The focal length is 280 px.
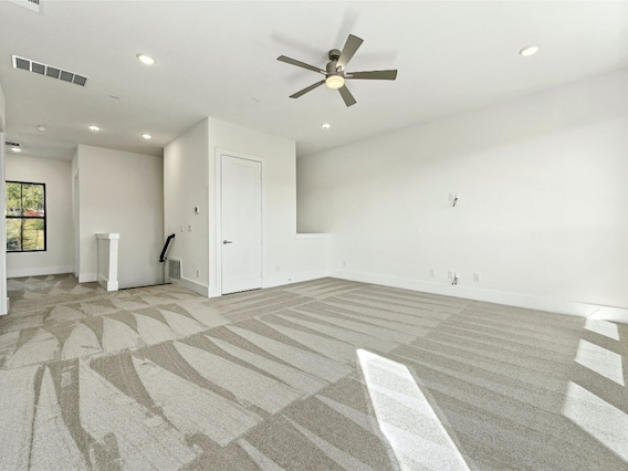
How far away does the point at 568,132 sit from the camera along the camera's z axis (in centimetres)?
363

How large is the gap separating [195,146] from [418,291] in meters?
4.87

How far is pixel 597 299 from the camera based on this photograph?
345 cm

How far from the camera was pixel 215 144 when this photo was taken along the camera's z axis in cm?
479

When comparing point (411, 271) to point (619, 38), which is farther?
point (411, 271)

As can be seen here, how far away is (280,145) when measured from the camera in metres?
5.81

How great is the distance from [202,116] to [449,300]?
16.6 ft

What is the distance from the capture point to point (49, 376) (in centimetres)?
218

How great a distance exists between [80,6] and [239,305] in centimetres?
357

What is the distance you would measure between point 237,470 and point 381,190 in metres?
5.16

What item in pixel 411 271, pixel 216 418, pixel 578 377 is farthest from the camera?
pixel 411 271

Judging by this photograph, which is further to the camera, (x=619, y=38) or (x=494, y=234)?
(x=494, y=234)

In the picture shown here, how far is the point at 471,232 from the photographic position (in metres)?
4.49

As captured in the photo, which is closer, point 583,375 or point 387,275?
point 583,375

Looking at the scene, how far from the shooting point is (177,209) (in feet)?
19.2

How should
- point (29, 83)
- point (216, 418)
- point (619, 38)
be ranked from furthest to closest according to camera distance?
point (29, 83) → point (619, 38) → point (216, 418)

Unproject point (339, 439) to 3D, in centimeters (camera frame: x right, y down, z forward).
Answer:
(14, 111, 151)

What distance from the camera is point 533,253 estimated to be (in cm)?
391

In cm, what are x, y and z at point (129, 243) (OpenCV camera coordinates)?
(-450, 21, 692)

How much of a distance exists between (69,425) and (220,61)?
11.3 feet

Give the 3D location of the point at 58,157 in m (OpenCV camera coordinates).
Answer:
(-6.52, -1.99, 7.24)

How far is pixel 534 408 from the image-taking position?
177 centimetres

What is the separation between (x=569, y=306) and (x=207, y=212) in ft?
18.1
